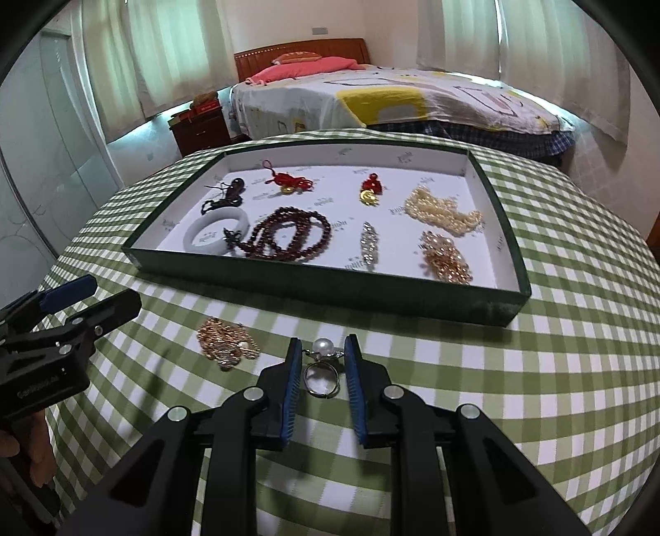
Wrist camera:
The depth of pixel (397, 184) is 24.3 cm.
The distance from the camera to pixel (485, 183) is 18.1 cm.
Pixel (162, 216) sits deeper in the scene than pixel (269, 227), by 3.3 cm.
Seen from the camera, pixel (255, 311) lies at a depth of 16.5 cm.
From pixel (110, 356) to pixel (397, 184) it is 32.2 cm.
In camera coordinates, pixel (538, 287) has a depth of 14.1 cm.
